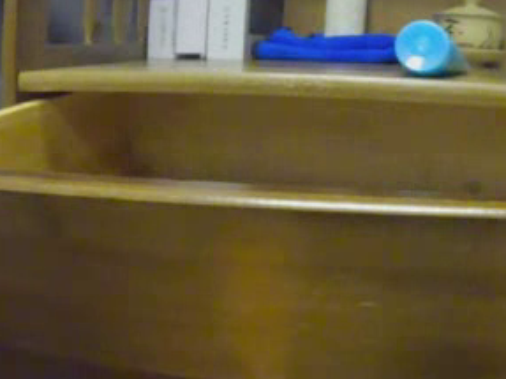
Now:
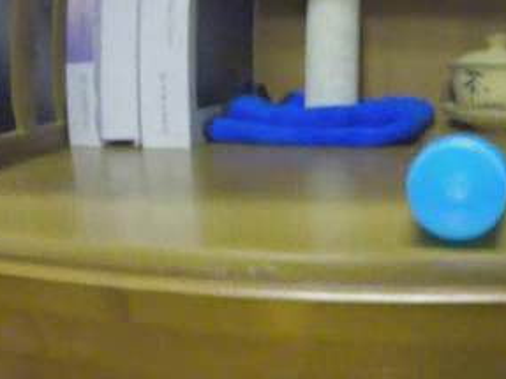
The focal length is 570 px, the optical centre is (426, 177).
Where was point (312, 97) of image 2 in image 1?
[331, 32]
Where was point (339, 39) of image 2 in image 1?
out of view
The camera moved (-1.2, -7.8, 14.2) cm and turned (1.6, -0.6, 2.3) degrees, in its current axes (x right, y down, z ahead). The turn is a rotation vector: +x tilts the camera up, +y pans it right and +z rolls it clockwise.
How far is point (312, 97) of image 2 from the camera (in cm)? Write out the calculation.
Same point in image 1: (331, 32)
Lens distortion: too large to triangulate
Estimated depth ≈ 44.7 cm
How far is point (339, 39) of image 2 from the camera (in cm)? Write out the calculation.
Same point in image 1: out of view, so can't triangulate
Estimated depth ≈ 43.8 cm
